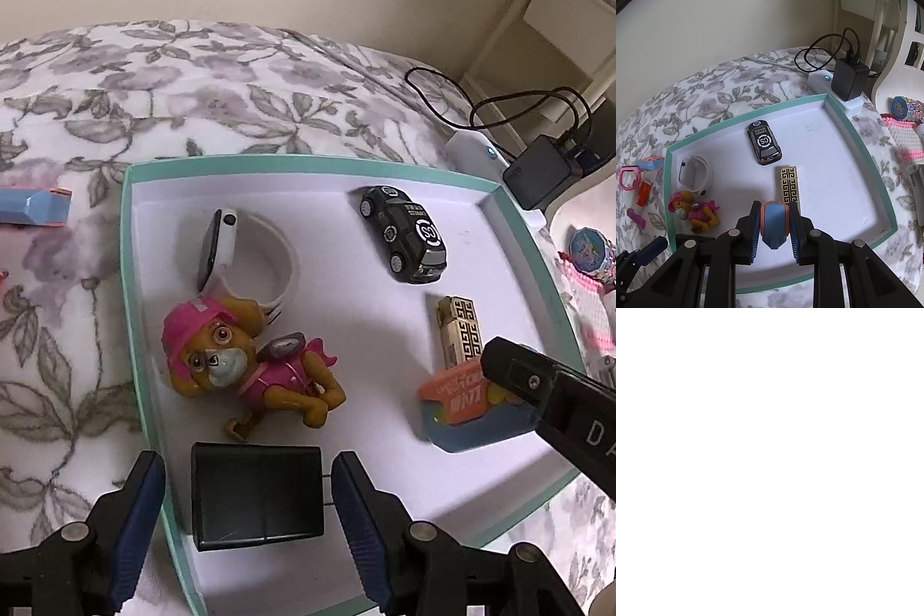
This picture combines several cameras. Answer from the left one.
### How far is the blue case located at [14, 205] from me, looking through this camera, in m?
0.141 m

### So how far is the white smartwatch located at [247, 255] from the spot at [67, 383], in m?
0.113 m

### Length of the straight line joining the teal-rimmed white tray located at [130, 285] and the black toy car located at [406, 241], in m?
0.154 m

